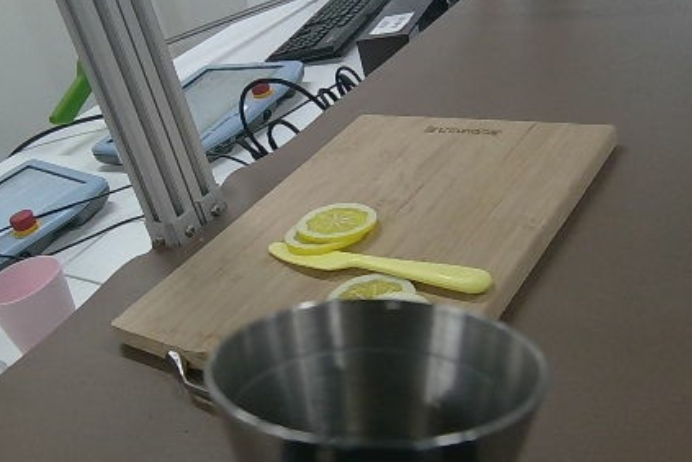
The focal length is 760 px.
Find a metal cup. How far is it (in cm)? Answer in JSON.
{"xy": [377, 416], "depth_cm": 13.0}
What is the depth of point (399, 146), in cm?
64.6
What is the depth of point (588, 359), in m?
0.406
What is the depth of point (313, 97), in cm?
94.2
